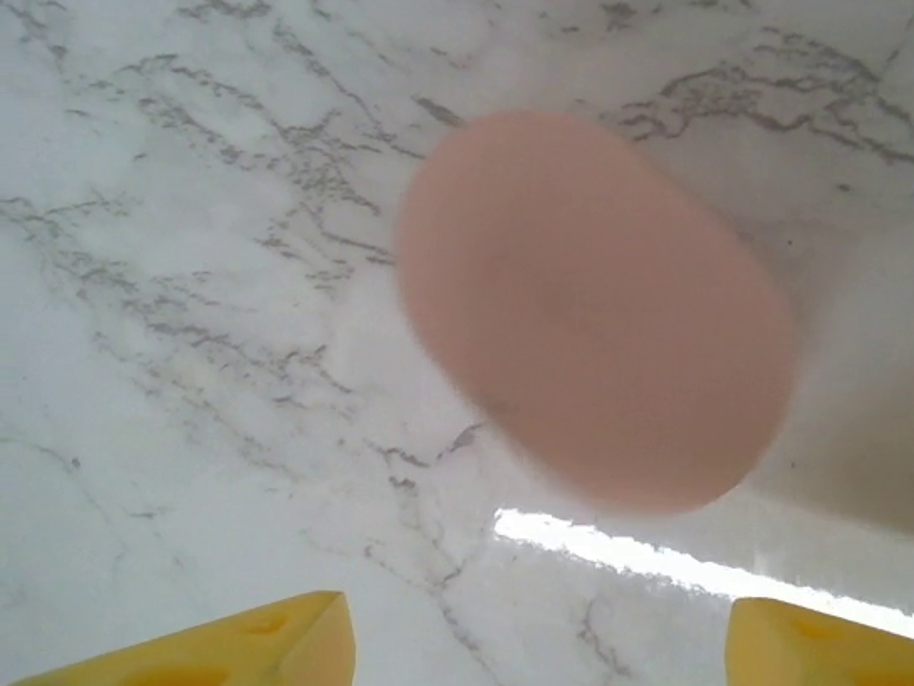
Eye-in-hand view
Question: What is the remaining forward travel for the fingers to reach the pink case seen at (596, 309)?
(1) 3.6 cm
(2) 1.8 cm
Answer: (1) 3.6 cm

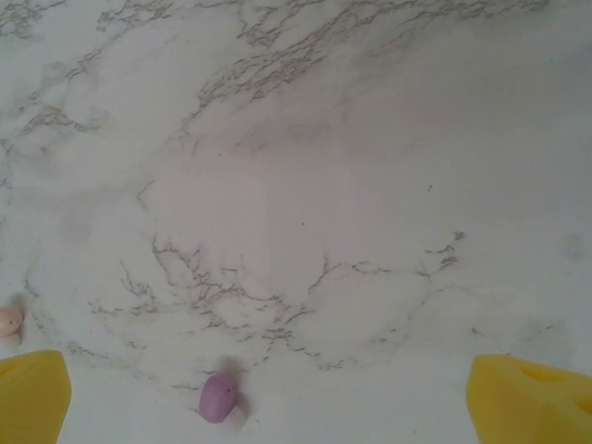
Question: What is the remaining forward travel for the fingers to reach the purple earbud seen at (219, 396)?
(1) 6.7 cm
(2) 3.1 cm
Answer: (1) 6.7 cm

